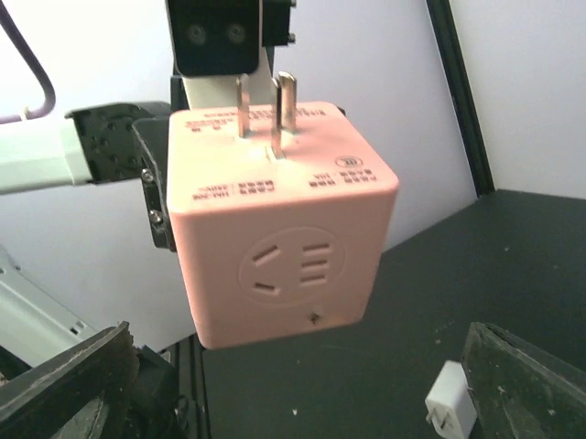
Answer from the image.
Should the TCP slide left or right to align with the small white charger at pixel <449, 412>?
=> right
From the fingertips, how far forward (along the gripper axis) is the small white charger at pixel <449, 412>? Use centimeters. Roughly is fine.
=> 14
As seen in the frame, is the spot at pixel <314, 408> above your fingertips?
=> no
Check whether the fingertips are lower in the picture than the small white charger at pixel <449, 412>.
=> no
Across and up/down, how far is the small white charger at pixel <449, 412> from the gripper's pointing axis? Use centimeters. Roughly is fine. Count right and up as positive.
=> 14, -22
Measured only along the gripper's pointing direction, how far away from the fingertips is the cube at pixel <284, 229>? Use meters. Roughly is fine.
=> 0.01
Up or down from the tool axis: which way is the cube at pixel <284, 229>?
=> up
